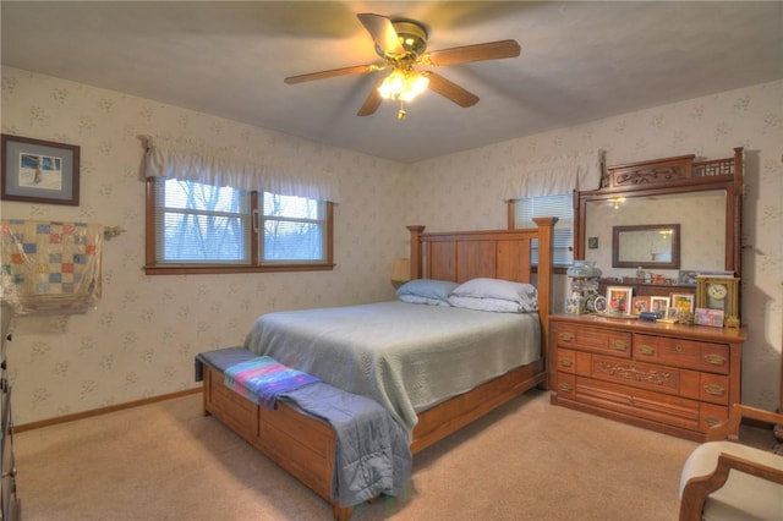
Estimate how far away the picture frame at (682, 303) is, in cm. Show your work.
Edge pixels: (670, 303), (694, 303)
True size ≈ 17.7 cm
Apparent size = 694 - 670 = 24 px
Focal length ≈ 380 px
Distance = focal length · true size / apparent size = 380 · 17.7 / 24 = 280.2 cm
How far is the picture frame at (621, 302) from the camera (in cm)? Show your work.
Edge pixels: (619, 286), (619, 314)
True size ≈ 23.2 cm
Apparent size = 314 - 286 = 28 px
Distance = focal length · true size / apparent size = 380 · 23.2 / 28 = 314.9 cm
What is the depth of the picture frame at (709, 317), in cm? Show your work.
Edge pixels: (694, 315), (724, 319)
True size ≈ 21.5 cm
Apparent size = √((724 - 694)² + (319 - 315)²) = 30 px
Distance = focal length · true size / apparent size = 380 · 21.5 / 30 = 272.3 cm
